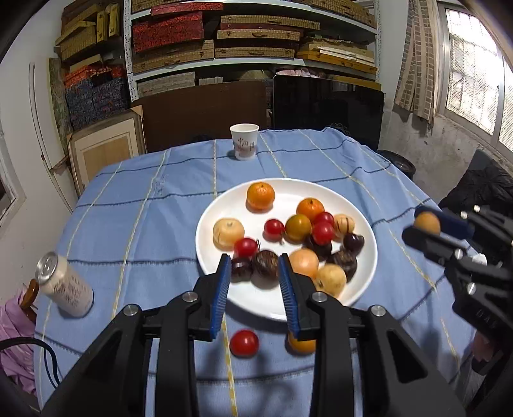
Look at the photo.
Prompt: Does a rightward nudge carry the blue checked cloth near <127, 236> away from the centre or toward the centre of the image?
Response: toward the centre

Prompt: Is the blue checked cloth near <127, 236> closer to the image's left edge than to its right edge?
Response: yes

